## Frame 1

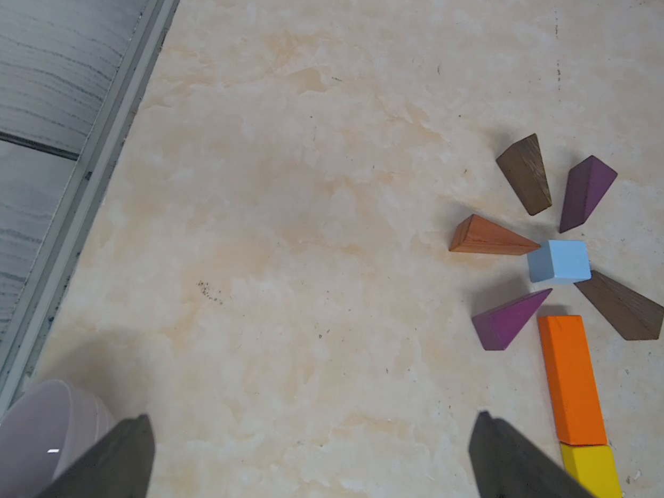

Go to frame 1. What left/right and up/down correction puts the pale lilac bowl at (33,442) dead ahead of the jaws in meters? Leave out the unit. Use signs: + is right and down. [-0.189, 0.150]
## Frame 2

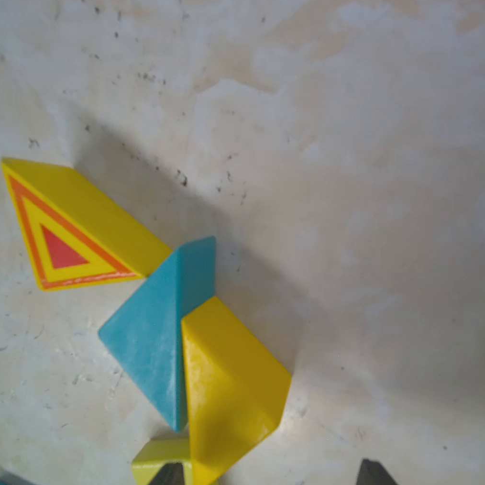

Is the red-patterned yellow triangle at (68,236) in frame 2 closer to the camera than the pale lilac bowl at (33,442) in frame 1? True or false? true
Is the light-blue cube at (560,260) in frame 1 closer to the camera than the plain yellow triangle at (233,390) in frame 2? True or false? false
